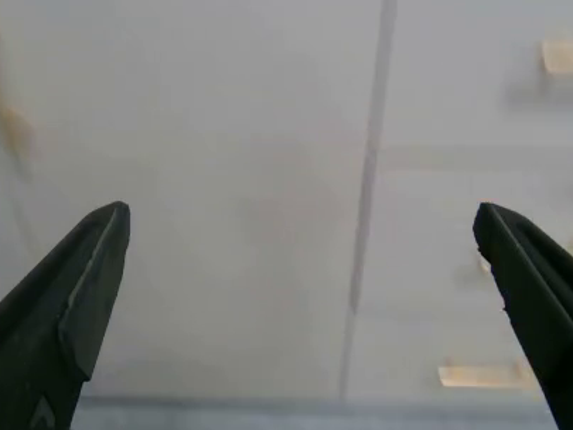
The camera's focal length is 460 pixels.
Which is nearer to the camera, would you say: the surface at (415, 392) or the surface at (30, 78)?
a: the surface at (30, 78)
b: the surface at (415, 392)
a: the surface at (30, 78)
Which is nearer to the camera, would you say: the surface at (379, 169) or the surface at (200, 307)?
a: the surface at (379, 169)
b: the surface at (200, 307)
a: the surface at (379, 169)
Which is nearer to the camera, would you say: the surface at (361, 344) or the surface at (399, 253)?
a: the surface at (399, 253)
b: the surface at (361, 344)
a: the surface at (399, 253)
